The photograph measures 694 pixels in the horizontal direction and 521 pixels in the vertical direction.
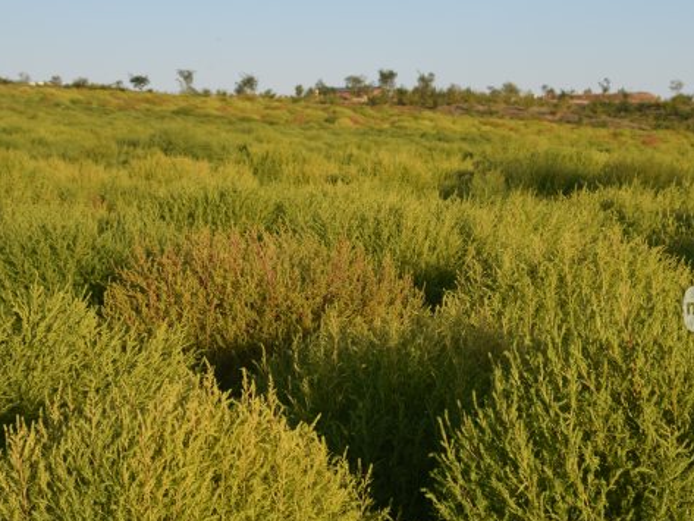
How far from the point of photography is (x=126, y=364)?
4.34 meters

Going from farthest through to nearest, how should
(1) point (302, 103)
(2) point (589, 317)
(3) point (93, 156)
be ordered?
(1) point (302, 103) > (3) point (93, 156) > (2) point (589, 317)

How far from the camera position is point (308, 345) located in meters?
4.70

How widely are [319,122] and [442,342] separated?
3215 cm

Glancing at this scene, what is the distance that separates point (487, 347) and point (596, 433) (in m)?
1.50

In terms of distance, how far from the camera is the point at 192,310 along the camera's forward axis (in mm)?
5634

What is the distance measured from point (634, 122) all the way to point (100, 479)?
5049 cm

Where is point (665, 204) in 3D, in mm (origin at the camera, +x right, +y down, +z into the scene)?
(3548, -627, 9285)

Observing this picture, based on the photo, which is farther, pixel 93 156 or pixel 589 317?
pixel 93 156

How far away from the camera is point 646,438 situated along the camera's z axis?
273 cm

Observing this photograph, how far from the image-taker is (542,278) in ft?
17.8

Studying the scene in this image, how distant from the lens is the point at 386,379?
161 inches

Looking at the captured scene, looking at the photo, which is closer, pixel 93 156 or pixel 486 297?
pixel 486 297

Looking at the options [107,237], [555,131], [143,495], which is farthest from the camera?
[555,131]

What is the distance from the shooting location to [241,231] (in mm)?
8328

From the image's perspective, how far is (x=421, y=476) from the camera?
372 cm

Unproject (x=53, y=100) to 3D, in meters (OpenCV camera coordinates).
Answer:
(-12.42, -6.76, 37.95)

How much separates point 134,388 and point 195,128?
2118 cm

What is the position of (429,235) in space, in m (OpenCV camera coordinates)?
(0.73, -0.22, 7.57)

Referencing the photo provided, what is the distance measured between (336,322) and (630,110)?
172ft

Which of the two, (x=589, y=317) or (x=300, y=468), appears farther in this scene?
(x=589, y=317)

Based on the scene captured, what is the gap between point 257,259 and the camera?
6005mm

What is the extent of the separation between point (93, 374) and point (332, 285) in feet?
6.44
